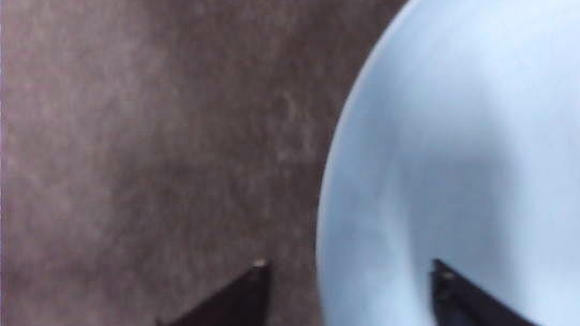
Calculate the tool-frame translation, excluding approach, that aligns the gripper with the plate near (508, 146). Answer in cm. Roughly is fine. right 5 / up 3
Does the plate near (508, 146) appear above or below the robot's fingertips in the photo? above
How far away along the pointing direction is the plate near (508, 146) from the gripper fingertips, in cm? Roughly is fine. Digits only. 3
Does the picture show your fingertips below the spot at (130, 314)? no
